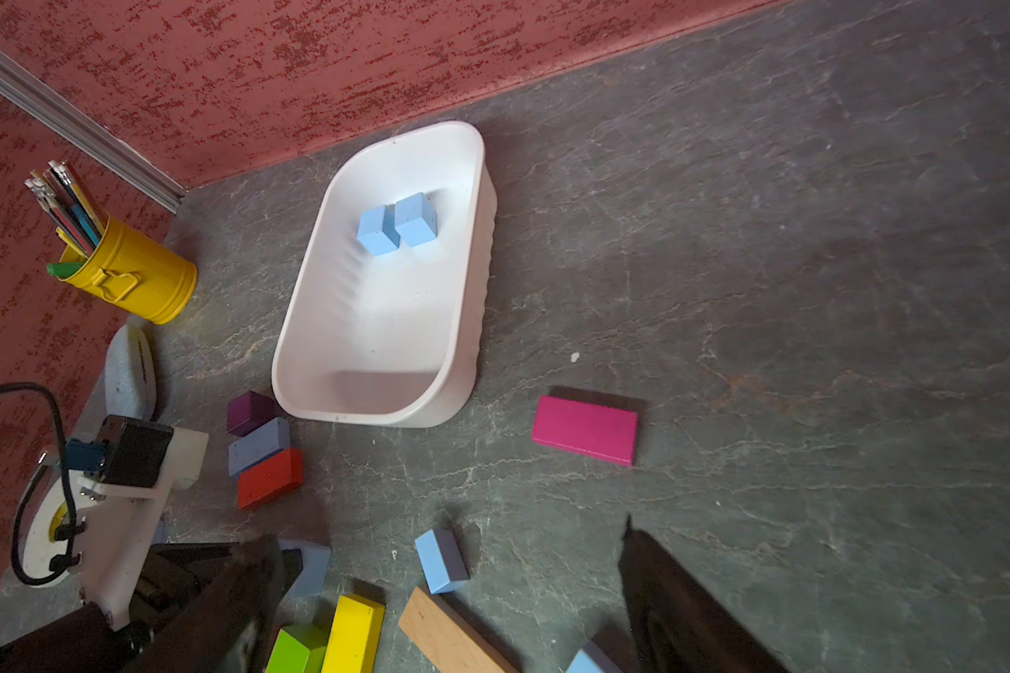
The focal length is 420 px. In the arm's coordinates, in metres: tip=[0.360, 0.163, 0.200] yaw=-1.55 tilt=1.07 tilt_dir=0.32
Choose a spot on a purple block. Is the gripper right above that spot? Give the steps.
Purple block: at (252, 410)
Going straight down, the gripper lands at: (601, 577)
Gap right in the image ≈ -0.280 m
Gap up in the image ≈ 0.123 m
Image right, in the arm's axes = (cos(yaw), sin(yaw)) = (cos(-1.55), sin(-1.55)) = (0.021, -1.000)
Image up, in the arm's axes = (-sin(yaw), cos(yaw)) = (1.000, 0.021)
Move = gap right × image right + gap up × image up = -0.280 × (0.021, -1.000) + 0.123 × (1.000, 0.021) = (0.117, 0.283) m
New position = tip + move = (0.360, 0.163) + (0.117, 0.283) = (0.477, 0.446) m
Length of the move = √(0.117² + 0.283²) = 0.306 m
Lined up (within 0.02 m)? 0.306 ≥ 0.02, so no
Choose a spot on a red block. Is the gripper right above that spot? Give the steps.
Red block: at (273, 477)
Going straight down, the gripper lands at: (601, 577)
Gap right in the image ≈ -0.254 m
Gap up in the image ≈ 0.068 m
Image right, in the arm's axes = (cos(yaw), sin(yaw)) = (cos(-1.55), sin(-1.55)) = (0.021, -1.000)
Image up, in the arm's axes = (-sin(yaw), cos(yaw)) = (1.000, 0.021)
Move = gap right × image right + gap up × image up = -0.254 × (0.021, -1.000) + 0.068 × (1.000, 0.021) = (0.063, 0.255) m
New position = tip + move = (0.360, 0.163) + (0.063, 0.255) = (0.423, 0.418) m
Length of the move = √(0.063² + 0.255²) = 0.263 m
Lined up (within 0.02 m)? 0.263 ≥ 0.02, so no
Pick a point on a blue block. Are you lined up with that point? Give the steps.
Blue block: at (447, 575)
Going straight down, the gripper lands at: (601, 577)
Gap right in the image ≈ -0.083 m
Gap up in the image ≈ 0.001 m
Image right, in the arm's axes = (cos(yaw), sin(yaw)) = (cos(-1.55), sin(-1.55)) = (0.021, -1.000)
Image up, in the arm's axes = (-sin(yaw), cos(yaw)) = (1.000, 0.021)
Move = gap right × image right + gap up × image up = -0.083 × (0.021, -1.000) + 0.001 × (1.000, 0.021) = (-0.001, 0.083) m
New position = tip + move = (0.360, 0.163) + (-0.001, 0.083) = (0.359, 0.246) m
Length of the move = √((-0.001)² + 0.083²) = 0.083 m
Lined up (within 0.02 m)? 0.083 ≥ 0.02, so no
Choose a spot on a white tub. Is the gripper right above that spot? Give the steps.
White tub: at (376, 353)
Going straight down, the gripper lands at: (601, 577)
Gap right in the image ≈ -0.164 m
Gap up in the image ≈ 0.162 m
Image right, in the arm's axes = (cos(yaw), sin(yaw)) = (cos(-1.55), sin(-1.55)) = (0.021, -1.000)
Image up, in the arm's axes = (-sin(yaw), cos(yaw)) = (1.000, 0.021)
Move = gap right × image right + gap up × image up = -0.164 × (0.021, -1.000) + 0.162 × (1.000, 0.021) = (0.159, 0.167) m
New position = tip + move = (0.360, 0.163) + (0.159, 0.167) = (0.519, 0.330) m
Length of the move = √(0.159² + 0.167²) = 0.231 m
Lined up (within 0.02 m)? 0.231 ≥ 0.02, so no
